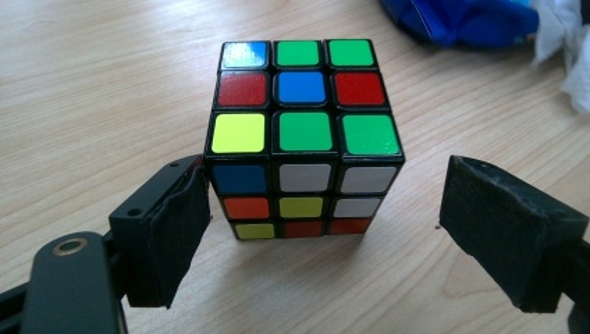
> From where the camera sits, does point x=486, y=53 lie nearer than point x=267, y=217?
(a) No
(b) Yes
(a) No
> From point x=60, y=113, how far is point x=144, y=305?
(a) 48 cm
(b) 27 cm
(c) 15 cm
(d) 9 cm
(c) 15 cm
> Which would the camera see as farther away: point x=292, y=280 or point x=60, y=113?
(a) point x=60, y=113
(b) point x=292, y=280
(a) point x=60, y=113
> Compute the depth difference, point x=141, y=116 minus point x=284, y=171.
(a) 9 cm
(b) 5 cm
(a) 9 cm
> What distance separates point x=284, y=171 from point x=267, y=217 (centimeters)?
4 cm.
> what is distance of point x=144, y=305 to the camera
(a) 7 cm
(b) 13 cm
(a) 7 cm
